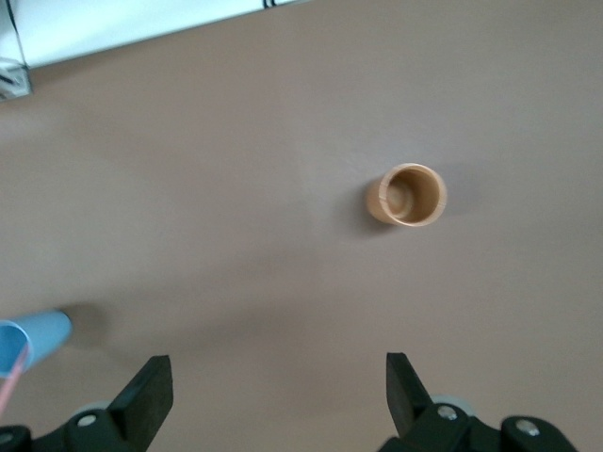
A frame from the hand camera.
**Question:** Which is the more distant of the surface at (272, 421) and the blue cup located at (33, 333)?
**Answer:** the surface at (272, 421)

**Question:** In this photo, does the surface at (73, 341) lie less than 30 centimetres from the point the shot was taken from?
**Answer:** no

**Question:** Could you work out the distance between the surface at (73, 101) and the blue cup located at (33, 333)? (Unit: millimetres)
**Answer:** about 368 millimetres

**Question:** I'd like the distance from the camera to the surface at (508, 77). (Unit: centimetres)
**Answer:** about 56.9 centimetres

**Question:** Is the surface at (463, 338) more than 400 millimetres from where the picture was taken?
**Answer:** yes

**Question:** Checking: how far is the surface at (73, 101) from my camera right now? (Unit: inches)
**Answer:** about 23.3 inches

